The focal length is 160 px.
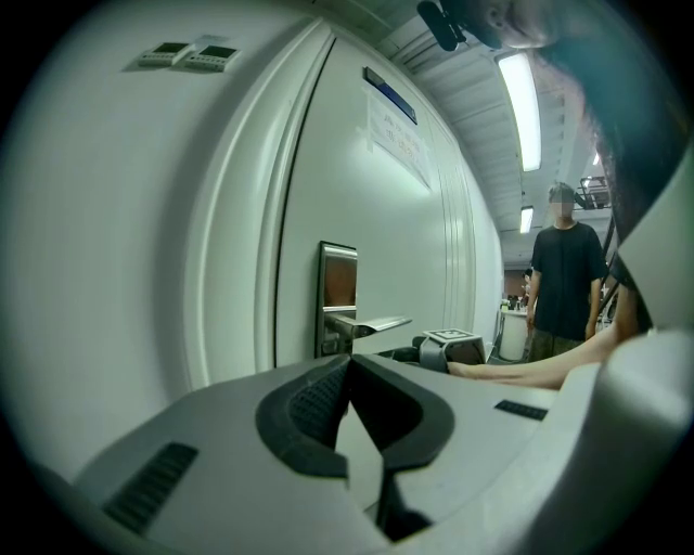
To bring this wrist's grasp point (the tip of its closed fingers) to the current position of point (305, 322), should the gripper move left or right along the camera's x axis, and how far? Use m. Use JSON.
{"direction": "left", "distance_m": 0.071}

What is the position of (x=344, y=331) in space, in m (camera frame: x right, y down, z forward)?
(-0.006, 0.079, 0.231)

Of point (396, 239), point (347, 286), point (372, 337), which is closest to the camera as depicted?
point (347, 286)

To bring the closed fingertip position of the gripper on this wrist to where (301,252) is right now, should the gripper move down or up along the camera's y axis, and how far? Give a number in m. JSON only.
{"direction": "up", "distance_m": 0.089}

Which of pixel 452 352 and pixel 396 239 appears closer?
pixel 452 352

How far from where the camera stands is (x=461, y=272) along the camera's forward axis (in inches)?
25.92

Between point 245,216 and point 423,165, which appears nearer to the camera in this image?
point 245,216

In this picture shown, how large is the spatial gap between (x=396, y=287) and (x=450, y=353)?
19.4 centimetres

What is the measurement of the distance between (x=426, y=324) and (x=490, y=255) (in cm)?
174.0

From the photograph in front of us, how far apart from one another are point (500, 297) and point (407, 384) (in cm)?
353.0

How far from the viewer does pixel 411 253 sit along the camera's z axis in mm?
399

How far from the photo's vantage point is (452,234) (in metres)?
0.601

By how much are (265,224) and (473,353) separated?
33.1 cm

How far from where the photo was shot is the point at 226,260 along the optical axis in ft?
0.516

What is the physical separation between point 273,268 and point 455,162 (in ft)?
3.751

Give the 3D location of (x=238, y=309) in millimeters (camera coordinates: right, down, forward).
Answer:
(-128, 38, 168)

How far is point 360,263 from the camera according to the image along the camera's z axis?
0.293 meters

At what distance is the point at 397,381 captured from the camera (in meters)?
0.070

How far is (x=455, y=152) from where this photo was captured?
783 millimetres

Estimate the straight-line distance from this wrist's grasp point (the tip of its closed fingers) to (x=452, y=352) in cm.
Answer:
15.4

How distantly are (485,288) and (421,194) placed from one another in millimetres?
1317

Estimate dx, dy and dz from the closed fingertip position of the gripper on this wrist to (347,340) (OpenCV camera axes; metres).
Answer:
(-0.009, 0.054, 0.152)

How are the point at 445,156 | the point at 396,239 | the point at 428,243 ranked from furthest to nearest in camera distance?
the point at 445,156, the point at 428,243, the point at 396,239

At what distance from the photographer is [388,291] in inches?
13.46

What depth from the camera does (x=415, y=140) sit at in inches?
18.07

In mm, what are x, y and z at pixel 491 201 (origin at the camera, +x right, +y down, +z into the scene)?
(2287, -1211, 1971)

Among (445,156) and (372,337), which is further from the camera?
(445,156)
